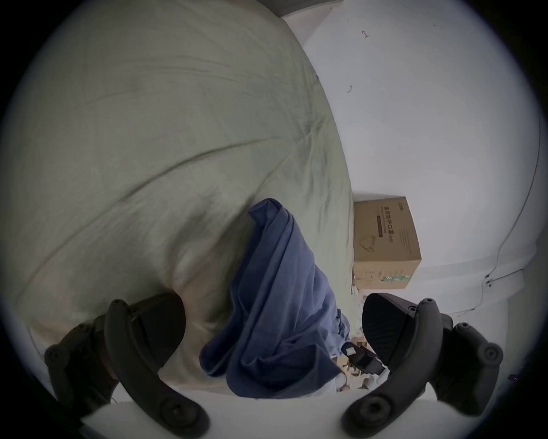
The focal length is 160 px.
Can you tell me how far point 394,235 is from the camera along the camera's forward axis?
954 millimetres

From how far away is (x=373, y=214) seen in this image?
3.810 feet

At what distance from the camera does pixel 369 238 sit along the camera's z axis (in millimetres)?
1042

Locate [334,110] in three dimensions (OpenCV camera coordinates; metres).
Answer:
(0.387, -0.696, 0.835)

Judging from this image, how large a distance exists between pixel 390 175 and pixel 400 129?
0.379 m

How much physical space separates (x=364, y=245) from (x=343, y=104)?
95.2cm

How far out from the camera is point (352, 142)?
0.960m

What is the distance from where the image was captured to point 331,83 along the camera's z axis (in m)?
0.704

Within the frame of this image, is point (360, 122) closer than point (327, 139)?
No

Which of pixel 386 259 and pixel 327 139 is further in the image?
pixel 386 259

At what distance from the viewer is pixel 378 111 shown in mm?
727

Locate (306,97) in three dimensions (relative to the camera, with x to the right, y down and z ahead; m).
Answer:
(0.087, -0.325, 0.343)

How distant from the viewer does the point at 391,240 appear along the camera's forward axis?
943 millimetres

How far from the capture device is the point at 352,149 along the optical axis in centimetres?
99.5

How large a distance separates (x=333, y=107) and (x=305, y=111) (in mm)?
752

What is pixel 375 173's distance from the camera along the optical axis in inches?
41.85

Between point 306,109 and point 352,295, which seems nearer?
point 306,109

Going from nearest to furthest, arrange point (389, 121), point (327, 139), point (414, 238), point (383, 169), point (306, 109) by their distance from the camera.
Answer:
1. point (306, 109)
2. point (327, 139)
3. point (389, 121)
4. point (414, 238)
5. point (383, 169)

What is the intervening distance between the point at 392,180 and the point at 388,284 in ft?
2.766

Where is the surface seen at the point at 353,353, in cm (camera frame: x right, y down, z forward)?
(18.4, 31.0, 26.4)

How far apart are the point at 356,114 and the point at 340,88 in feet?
0.634

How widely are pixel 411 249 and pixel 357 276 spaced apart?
0.460m

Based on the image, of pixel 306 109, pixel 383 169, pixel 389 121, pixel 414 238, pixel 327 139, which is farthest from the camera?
pixel 383 169
